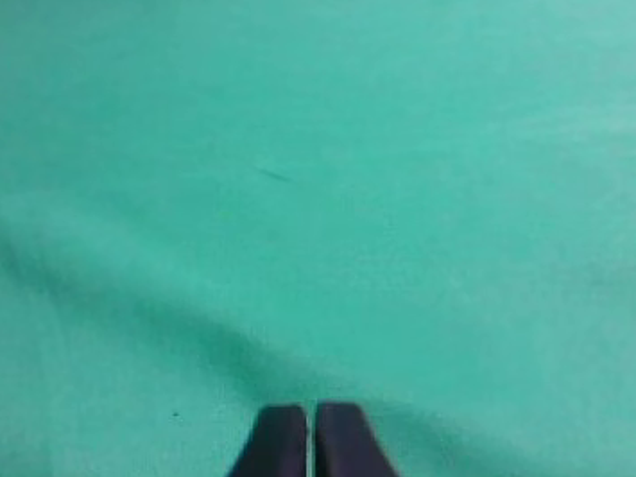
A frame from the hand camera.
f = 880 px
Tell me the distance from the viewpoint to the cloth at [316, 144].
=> 366 millimetres.
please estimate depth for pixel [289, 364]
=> 288 millimetres.
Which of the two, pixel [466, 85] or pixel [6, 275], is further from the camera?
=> Pixel [466, 85].
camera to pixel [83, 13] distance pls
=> 449 millimetres.
